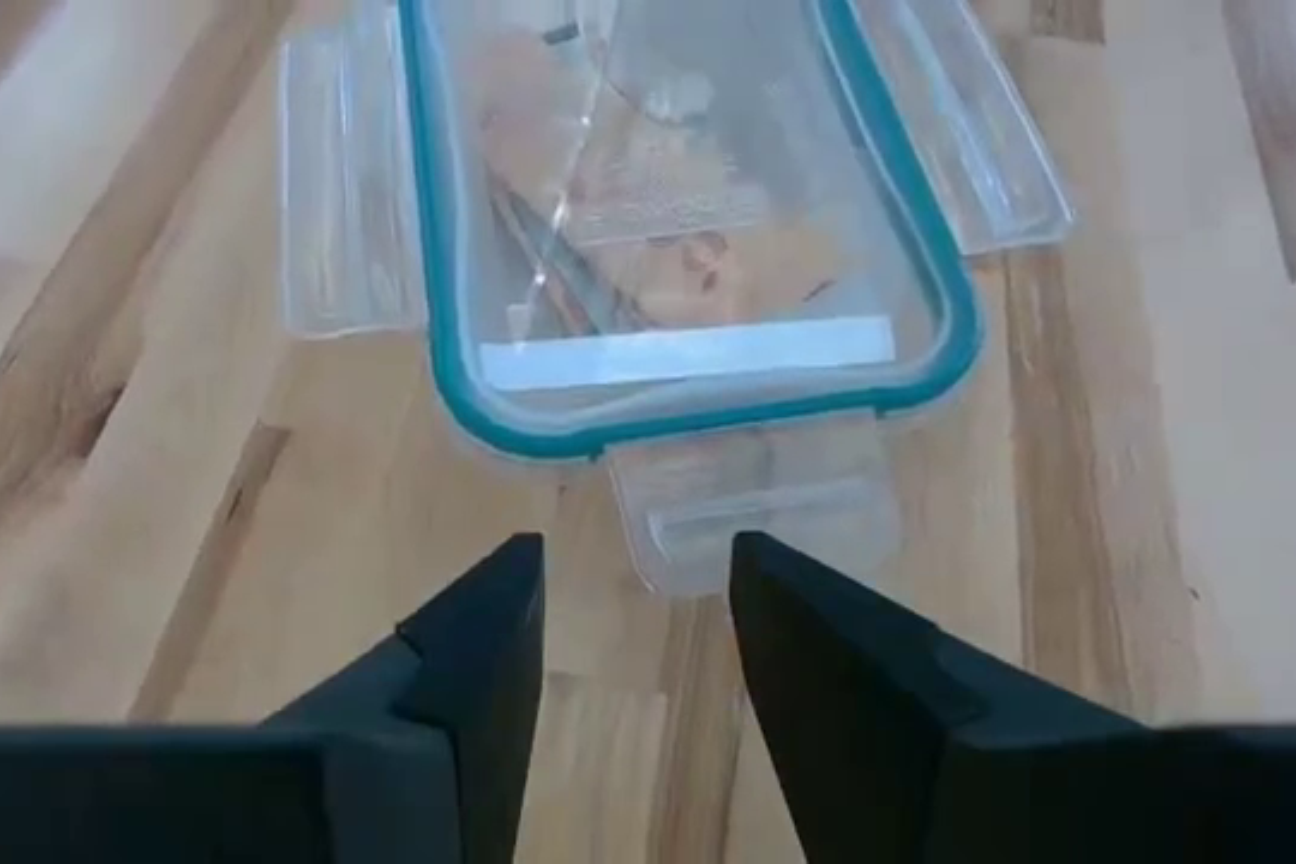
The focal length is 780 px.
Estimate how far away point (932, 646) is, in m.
0.07
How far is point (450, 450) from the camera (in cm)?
22.8
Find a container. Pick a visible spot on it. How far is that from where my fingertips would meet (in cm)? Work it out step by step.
Where the fingertips would meet: pixel (647, 574), depth ~ 11.0 cm
Container: pixel (642, 188), depth ~ 27.1 cm
Forward = object depth - fingertip depth = 27.1 - 11.0 = 16.1 cm
Right of the fingertips ~ 1.3 cm
Down from the fingertips ~ -10.6 cm
Straight-line distance = sqrt(forward**2 + right**2 + down**2) = sqrt(16.1**2 + 1.3**2 + (-10.6)**2) = 19.3 cm
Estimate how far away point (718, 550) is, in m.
0.21
